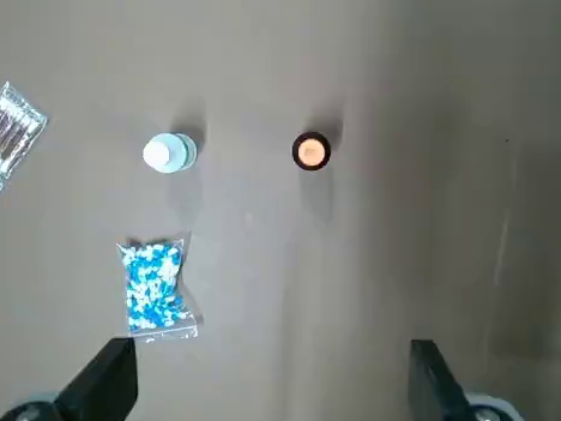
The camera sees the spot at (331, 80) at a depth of 58.4 cm.
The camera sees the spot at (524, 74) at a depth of 56.9 cm.
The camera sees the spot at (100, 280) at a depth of 64.0 cm.
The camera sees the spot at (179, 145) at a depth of 54.2 cm.
